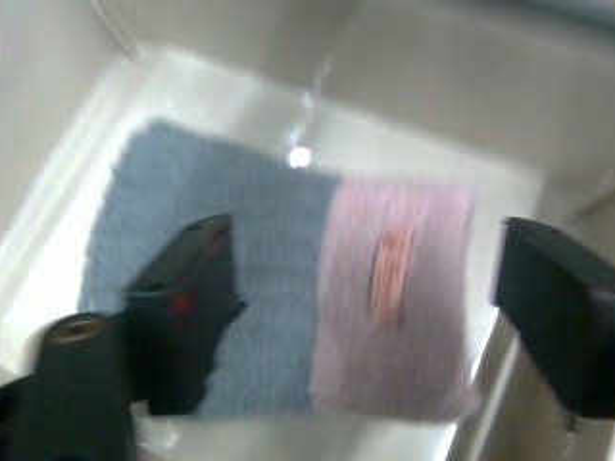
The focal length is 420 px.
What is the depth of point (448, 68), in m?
0.151
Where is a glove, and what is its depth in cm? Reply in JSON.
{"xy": [306, 289], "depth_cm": 15.0}
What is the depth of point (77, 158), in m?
0.207
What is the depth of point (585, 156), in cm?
15.7
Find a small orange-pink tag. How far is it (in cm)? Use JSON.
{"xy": [393, 275], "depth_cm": 13.3}
